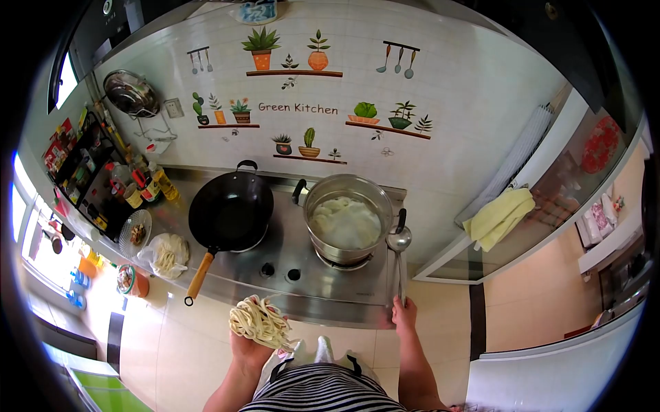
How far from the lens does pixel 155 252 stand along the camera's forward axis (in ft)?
1.942

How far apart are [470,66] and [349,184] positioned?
540 mm

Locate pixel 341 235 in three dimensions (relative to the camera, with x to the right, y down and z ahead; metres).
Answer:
(0.017, 0.086, 0.652)

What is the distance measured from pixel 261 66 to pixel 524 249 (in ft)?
6.111

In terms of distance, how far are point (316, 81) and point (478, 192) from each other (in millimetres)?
764

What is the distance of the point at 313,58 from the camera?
0.448 m

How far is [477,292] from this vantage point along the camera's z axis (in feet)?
4.463

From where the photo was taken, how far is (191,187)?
1152mm

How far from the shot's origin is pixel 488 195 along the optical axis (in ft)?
2.299

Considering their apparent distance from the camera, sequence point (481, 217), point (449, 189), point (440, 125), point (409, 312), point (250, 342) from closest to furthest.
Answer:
point (250, 342) < point (409, 312) < point (440, 125) < point (481, 217) < point (449, 189)

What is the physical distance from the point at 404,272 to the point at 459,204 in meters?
0.470

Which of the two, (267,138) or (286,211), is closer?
(267,138)

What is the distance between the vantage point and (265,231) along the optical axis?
70.8 centimetres

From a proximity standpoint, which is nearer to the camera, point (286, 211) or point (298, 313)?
point (298, 313)

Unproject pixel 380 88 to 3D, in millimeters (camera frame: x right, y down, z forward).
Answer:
(123, -329, 510)

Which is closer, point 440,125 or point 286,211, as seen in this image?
point 440,125

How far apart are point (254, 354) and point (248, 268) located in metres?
0.419

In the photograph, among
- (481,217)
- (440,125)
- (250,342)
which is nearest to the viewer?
(250,342)

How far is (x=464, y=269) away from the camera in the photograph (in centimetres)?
149.6

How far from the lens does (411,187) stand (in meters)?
0.830

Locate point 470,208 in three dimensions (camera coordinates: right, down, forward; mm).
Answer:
(624, 6, 848)

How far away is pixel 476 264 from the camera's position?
162.3cm

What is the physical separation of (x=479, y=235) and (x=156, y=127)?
1.454m
